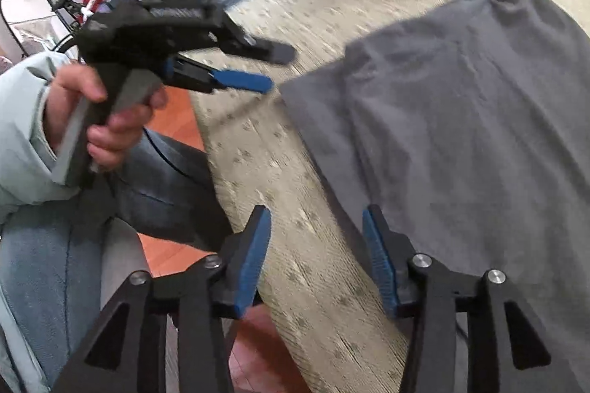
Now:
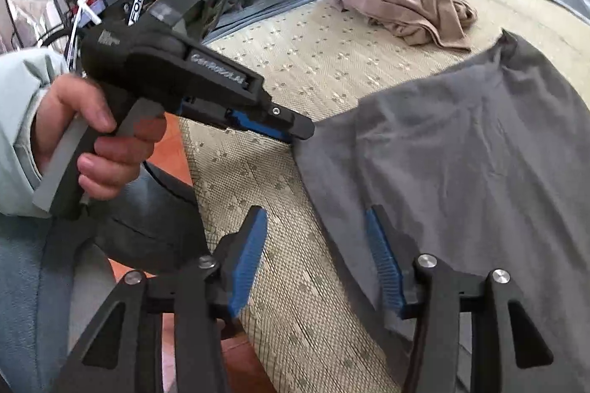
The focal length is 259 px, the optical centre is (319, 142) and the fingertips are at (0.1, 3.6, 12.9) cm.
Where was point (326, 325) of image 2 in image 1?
[322, 262]
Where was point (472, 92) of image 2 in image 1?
[459, 26]
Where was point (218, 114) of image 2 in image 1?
[205, 77]
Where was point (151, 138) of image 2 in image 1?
[148, 103]
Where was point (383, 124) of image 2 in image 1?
[368, 63]
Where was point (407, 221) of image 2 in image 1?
[393, 151]
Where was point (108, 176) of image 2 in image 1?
[111, 141]
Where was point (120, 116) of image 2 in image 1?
[114, 88]
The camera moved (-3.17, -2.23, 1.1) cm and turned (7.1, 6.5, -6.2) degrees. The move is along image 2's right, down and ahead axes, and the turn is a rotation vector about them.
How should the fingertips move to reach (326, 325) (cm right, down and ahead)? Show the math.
In image 1: (322, 262)
Lens distortion: large, but it has little effect on this depth
Without the rotation = (322, 262) rotated by (-7.1, -6.5, 6.2) degrees = (276, 303)
Shift in x = 276 - 326 = -50 px
Pixels from centre = 276 - 319 = -43 px
Depth = (focal length * move right - pixels from centre * move ahead) / shift = (259 * (-3.17) - (-43) * 1.1) / (-50) = (-821.03 - (-47.3)) / (-50) = -773.73 / (-50) = 15.5 cm
Right of the camera ≈ 0.6 cm
Down from the camera ≈ 13.4 cm
Offset = (right, down, depth) - fingertips = (0.6, 13.4, 15.5) - (0.1, 3.6, 12.9) = (0.5, 9.8, 2.6) cm
Between the fingers? no
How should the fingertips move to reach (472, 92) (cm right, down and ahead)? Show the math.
In image 1: (459, 26)
Lens distortion: too large to triangulate
Depth ≈ 22.4 cm
Right of the camera ≈ 15.4 cm
Down from the camera ≈ -5.1 cm
Offset = (right, down, depth) - fingertips = (15.4, -5.1, 22.4) - (0.1, 3.6, 12.9) = (15.3, -8.7, 9.5) cm
Between the fingers? no
